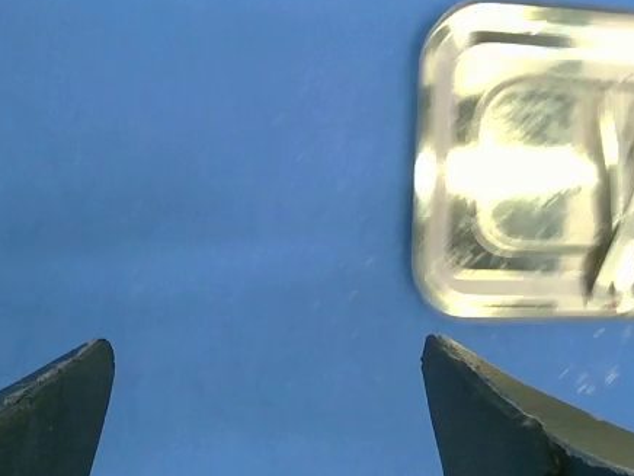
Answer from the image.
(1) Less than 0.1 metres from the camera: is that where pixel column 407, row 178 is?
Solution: no
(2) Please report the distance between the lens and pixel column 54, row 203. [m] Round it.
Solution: 0.27
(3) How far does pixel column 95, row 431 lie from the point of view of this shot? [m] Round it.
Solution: 0.13
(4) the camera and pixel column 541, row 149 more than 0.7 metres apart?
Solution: no
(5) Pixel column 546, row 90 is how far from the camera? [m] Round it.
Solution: 0.31
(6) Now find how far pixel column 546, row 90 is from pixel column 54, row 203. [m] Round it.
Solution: 0.26
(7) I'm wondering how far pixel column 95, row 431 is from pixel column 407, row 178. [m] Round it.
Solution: 0.21
